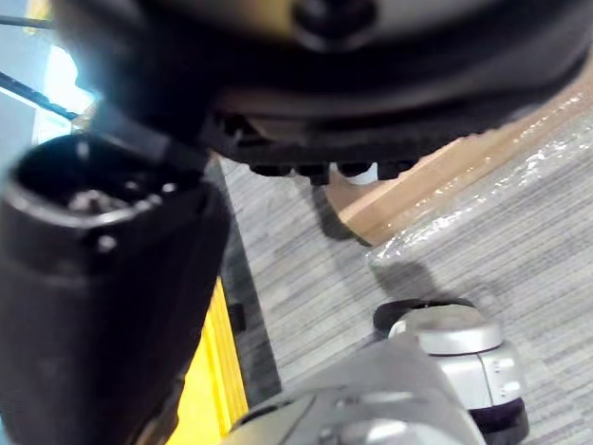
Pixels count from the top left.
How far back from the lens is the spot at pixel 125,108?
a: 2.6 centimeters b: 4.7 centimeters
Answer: b
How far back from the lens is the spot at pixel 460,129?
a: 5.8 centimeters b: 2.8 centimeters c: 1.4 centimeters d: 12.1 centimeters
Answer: a
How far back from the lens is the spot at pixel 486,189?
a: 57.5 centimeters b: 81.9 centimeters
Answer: a
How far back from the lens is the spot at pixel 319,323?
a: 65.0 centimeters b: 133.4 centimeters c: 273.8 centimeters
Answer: a
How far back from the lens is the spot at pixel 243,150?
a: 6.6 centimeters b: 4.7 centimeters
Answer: a
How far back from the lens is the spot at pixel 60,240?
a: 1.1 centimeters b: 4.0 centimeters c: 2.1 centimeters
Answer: b
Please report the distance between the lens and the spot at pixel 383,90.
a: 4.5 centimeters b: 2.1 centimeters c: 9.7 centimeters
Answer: a
